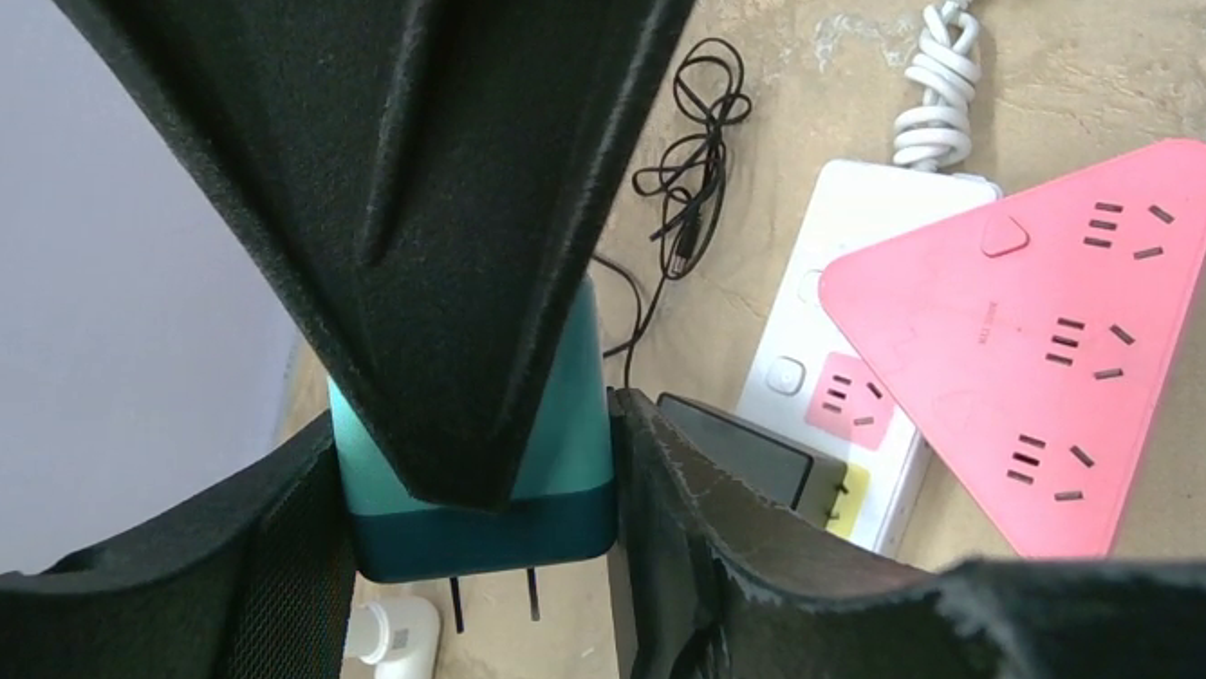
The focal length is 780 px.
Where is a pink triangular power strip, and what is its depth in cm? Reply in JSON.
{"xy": [1010, 313], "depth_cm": 27.1}
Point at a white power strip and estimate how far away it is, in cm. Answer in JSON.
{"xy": [813, 398], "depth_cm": 33.6}
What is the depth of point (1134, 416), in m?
0.24
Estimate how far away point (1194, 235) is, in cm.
24.6
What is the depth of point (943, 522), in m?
0.32
